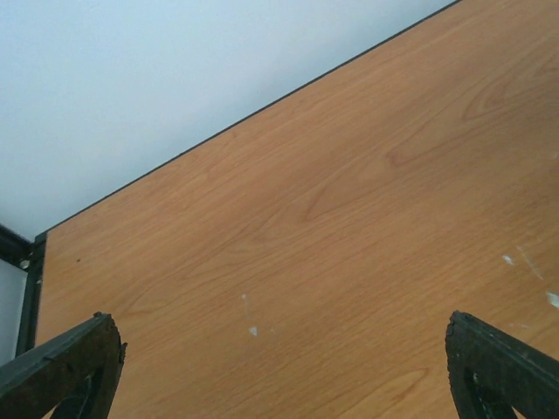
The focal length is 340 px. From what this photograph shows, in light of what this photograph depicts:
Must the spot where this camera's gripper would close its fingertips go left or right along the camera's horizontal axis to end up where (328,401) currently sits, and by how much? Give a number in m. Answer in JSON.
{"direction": "right", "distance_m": 0.035}

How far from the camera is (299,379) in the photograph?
25.1cm

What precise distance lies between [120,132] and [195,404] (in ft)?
1.151

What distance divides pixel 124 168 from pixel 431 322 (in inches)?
17.22

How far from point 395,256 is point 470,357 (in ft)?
0.686

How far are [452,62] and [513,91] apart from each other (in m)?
0.087

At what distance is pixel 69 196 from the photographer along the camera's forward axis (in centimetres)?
48.7

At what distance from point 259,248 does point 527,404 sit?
279 millimetres

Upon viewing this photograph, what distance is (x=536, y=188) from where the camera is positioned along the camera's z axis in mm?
282

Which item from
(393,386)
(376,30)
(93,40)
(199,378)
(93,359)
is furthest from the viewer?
(376,30)

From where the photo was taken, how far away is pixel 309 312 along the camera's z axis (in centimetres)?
28.0

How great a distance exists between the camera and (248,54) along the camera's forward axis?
1.492ft

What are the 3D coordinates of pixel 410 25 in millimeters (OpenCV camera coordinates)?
(206, -285, 521)

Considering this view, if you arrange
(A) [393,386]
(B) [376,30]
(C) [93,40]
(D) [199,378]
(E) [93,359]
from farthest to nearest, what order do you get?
(B) [376,30]
(C) [93,40]
(D) [199,378]
(A) [393,386]
(E) [93,359]

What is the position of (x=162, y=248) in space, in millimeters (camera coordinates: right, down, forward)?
(-128, 42, 380)

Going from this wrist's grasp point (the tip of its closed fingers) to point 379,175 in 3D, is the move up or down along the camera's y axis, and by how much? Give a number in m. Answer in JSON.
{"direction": "up", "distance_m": 0.071}

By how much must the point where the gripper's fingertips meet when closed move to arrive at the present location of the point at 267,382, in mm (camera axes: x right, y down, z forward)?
(-8, 95, 161)

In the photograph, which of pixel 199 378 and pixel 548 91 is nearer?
pixel 199 378

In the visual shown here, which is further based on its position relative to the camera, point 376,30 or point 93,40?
point 376,30

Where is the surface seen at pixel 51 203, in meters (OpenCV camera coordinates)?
(-0.321, -0.010, 0.483)

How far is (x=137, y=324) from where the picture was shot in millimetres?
328

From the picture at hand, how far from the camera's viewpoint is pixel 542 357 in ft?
0.218

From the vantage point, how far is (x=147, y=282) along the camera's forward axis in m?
0.357

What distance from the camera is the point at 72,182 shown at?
1.559 ft

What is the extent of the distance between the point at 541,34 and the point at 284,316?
1.424 ft

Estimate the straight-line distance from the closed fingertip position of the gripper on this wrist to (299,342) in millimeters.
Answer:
186
